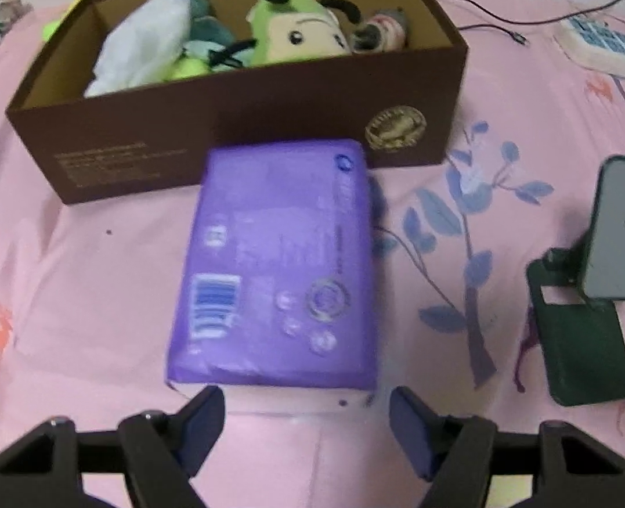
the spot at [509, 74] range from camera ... 41.7 cm.
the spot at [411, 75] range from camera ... 25.6 cm.
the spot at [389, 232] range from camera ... 29.5 cm.
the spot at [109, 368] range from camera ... 24.9 cm.
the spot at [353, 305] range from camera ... 20.3 cm.
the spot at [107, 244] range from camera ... 30.1 cm.
